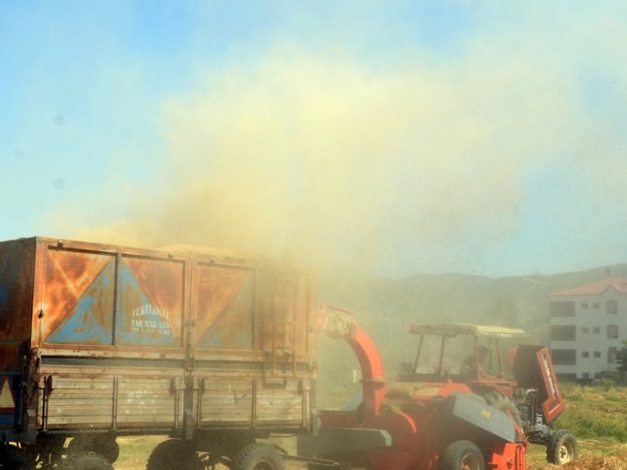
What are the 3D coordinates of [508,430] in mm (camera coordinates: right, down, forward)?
(3566, 3588, 16163)

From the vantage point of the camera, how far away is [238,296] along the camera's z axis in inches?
508

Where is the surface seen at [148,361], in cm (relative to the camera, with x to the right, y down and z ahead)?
(-219, 169, 1168)

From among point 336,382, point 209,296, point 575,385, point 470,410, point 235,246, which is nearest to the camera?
point 209,296

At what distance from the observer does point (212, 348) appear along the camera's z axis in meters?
12.5

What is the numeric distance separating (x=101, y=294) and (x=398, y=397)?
21.5 feet

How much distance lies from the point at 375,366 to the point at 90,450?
5.85 m

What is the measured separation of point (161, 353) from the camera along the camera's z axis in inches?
464

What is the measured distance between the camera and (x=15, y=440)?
34.7ft

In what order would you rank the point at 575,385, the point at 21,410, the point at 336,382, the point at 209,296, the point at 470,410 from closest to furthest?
the point at 21,410 < the point at 209,296 < the point at 470,410 < the point at 336,382 < the point at 575,385

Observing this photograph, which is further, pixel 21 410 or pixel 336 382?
pixel 336 382

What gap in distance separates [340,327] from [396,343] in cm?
4059

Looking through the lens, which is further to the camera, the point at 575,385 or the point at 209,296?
the point at 575,385

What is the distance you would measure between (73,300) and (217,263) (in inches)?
91.5

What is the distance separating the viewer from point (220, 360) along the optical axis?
12.5 m

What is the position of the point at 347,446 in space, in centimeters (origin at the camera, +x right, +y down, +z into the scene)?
(58, 363, 1510)

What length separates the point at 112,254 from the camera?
1153 centimetres

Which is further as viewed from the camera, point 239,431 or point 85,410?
point 239,431

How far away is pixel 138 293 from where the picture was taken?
11.7 meters

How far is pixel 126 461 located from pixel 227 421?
792 cm

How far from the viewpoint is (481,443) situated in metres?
16.0

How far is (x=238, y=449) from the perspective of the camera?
512 inches

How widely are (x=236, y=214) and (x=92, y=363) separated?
9431mm
